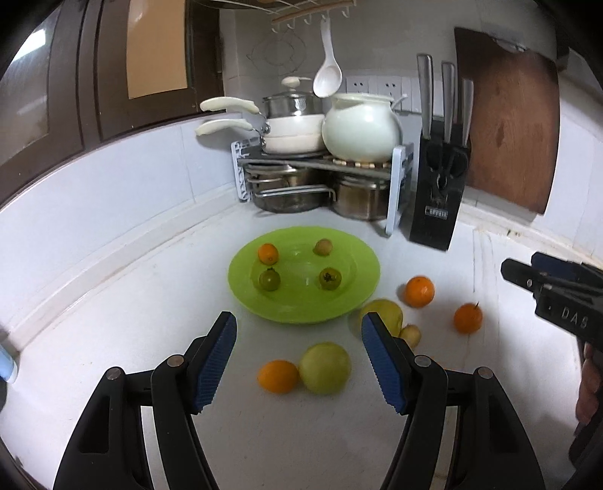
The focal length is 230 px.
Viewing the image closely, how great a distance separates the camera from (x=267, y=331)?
0.263m

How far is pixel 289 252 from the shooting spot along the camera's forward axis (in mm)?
389

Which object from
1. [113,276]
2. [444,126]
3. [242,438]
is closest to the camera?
[242,438]

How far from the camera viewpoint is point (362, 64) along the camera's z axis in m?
0.413

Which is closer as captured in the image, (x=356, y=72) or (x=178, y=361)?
(x=178, y=361)

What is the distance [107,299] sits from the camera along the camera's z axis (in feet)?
1.012

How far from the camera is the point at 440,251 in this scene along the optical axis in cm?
37.2

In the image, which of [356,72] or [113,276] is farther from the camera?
[356,72]

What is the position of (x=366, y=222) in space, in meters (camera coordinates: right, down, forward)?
(0.144, -0.072, 0.479)

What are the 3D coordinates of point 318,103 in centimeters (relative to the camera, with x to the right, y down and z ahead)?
(4.3, -34.1, 43.7)

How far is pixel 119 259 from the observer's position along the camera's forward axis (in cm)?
37.5

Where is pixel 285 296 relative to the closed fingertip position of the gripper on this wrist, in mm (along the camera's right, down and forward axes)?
(-18, 18, 172)

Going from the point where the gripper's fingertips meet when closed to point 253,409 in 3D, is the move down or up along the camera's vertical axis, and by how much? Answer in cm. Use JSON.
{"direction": "down", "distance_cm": 11.2}

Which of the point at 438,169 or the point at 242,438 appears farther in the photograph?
the point at 438,169

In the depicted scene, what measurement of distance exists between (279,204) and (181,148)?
26.5cm

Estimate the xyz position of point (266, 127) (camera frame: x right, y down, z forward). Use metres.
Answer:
(-0.073, -0.287, 0.459)

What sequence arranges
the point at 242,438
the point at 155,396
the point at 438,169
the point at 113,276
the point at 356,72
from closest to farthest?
the point at 155,396 < the point at 242,438 < the point at 438,169 < the point at 113,276 < the point at 356,72

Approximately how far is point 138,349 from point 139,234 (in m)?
0.274

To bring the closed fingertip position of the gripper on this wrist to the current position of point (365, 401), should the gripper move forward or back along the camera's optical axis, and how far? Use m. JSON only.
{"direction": "forward", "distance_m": 0.052}

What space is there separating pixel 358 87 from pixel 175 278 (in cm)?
59.2

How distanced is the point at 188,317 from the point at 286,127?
0.406 metres

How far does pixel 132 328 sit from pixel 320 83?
58.1cm

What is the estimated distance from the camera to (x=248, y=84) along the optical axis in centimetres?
48.0

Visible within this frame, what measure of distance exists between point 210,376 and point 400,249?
1.254 feet

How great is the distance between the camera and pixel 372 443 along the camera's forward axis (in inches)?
5.74

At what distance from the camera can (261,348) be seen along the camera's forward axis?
0.797 feet

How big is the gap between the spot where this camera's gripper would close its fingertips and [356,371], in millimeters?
131
